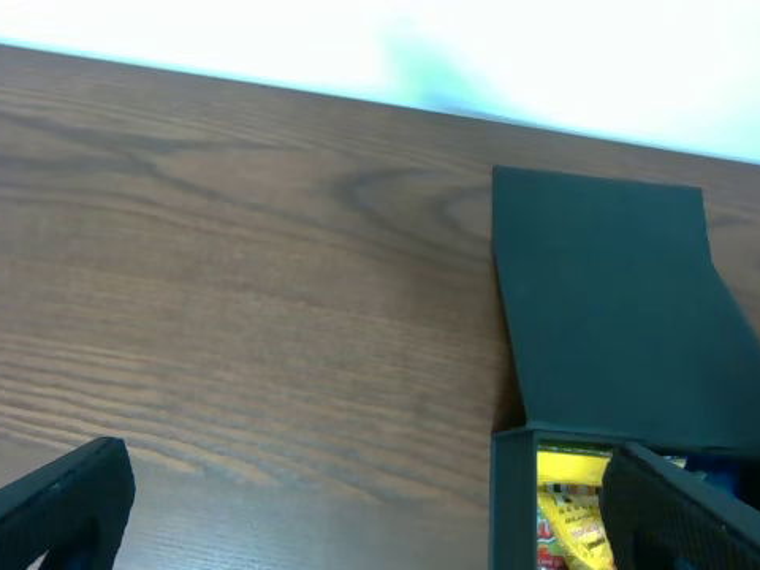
remaining TCP advance to the lid seen at column 646, row 366 (inches):
9.3
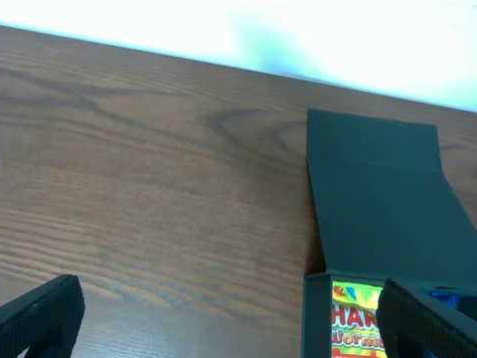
remaining TCP advance to the lid seen at column 398, row 233 (inches):
9.4
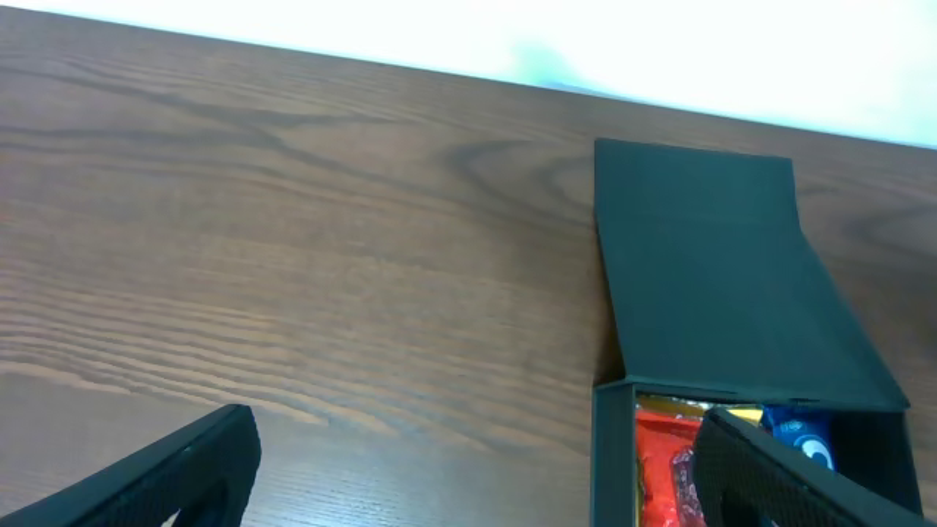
remaining TCP advance to the lid seen at column 737, row 322 (inches):
9.4
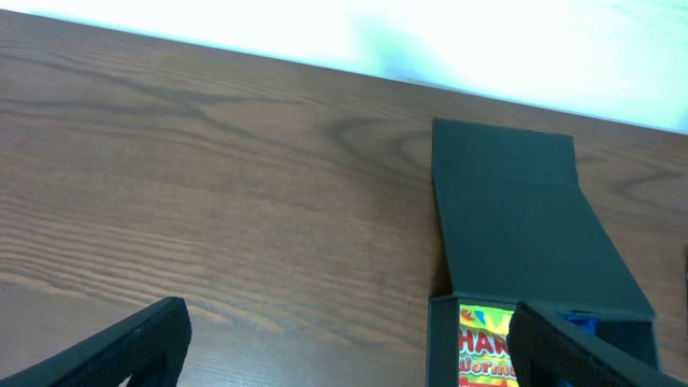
remaining TCP advance to the lid seen at column 529, row 247 (inches):
9.6
